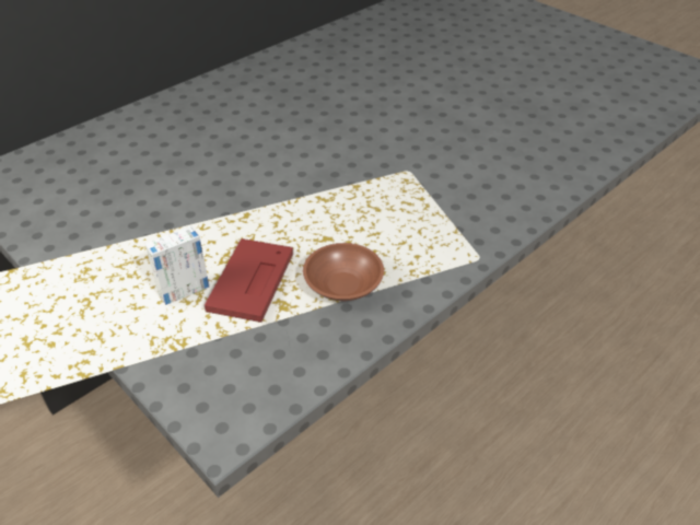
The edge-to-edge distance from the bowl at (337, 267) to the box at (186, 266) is 12.6 cm.
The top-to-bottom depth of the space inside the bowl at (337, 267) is 2.6 cm.
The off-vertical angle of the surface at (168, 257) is 0 degrees.
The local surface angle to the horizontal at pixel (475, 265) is 1 degree.
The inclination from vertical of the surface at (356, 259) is 50 degrees.
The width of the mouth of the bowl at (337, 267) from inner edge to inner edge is 9.8 cm.
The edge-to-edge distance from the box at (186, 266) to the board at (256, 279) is 1.2 cm.
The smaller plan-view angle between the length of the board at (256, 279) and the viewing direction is 14 degrees.
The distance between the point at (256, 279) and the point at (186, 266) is 9.6 cm.
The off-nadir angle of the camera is 47 degrees.
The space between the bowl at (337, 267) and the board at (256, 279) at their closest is 3.4 cm.
